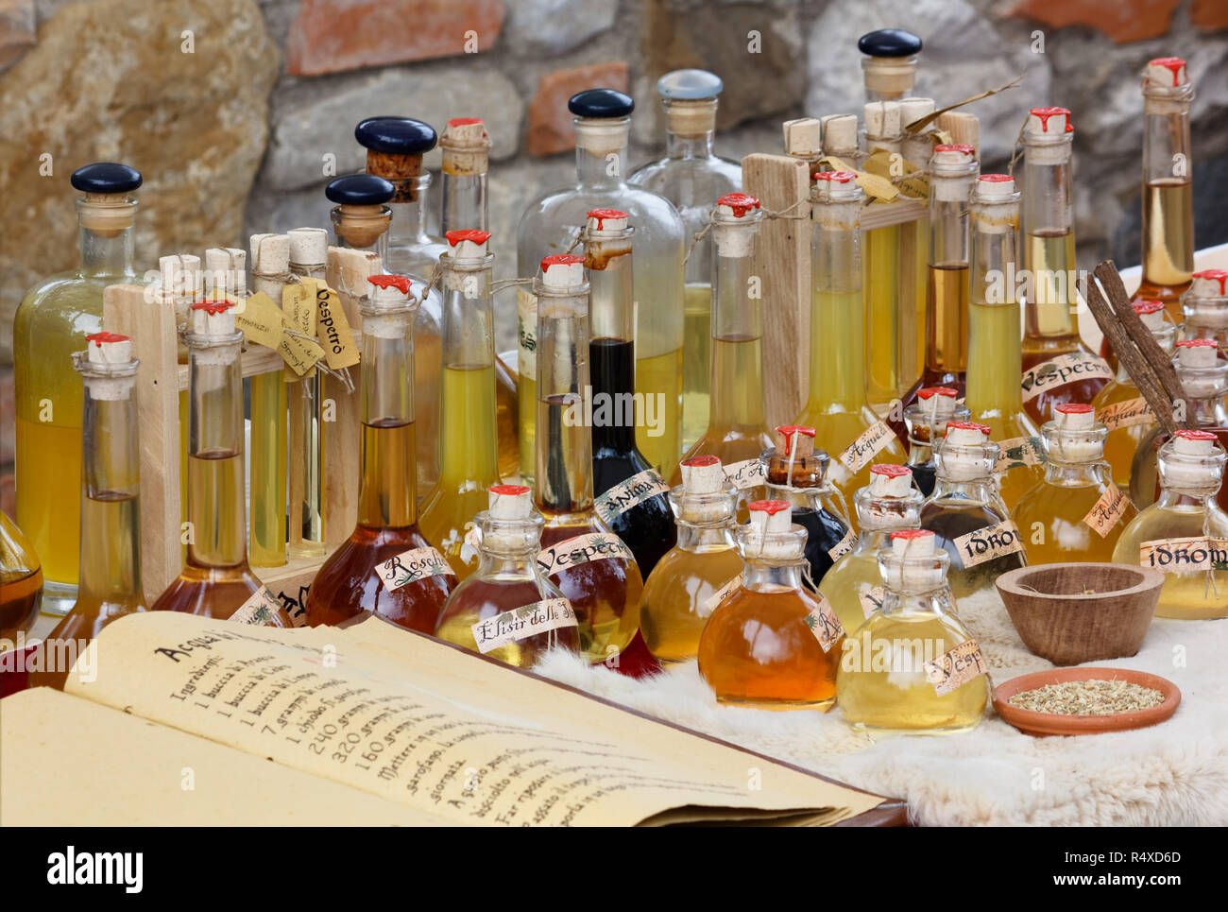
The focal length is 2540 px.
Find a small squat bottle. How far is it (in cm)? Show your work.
Position in the image: (773, 624)
Edge pixels: (770, 500), (773, 707)
Size in pixels = sqrt((773 - 770)^2 + (707 - 500)^2) = 207 px
Physical size ≈ 10.9 cm
Depth = focal length * physical size / size in pixels = 2540 * 10.9 / 207 = 133.7 cm
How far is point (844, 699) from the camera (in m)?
1.314
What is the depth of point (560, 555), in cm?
142.7
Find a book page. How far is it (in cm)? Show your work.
Position in the image: (436, 723)
Edge pixels: (93, 655), (878, 802)
Size in pixels = sqrt((878 - 93)^2 + (802 - 655)^2) = 799 px
Physical size ≈ 38.5 cm
Depth = focal length * physical size / size in pixels = 2540 * 38.5 / 799 = 122.4 cm
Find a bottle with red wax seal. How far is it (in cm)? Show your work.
Position in the image: (615, 397)
Edge pixels: (601, 209), (645, 575)
Size in pixels = sqrt((645 - 601)^2 + (575 - 209)^2) = 369 px
Physical size ≈ 21.8 cm
Depth = focal length * physical size / size in pixels = 2540 * 21.8 / 369 = 150.1 cm
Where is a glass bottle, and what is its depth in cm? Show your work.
Position in the image: (57, 380)
Edge pixels: (42, 609), (97, 163)
Size in pixels = sqrt((97 - 42)^2 + (609 - 163)^2) = 449 px
Physical size ≈ 27.3 cm
Depth = focal length * physical size / size in pixels = 2540 * 27.3 / 449 = 154.4 cm
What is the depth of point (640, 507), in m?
1.520
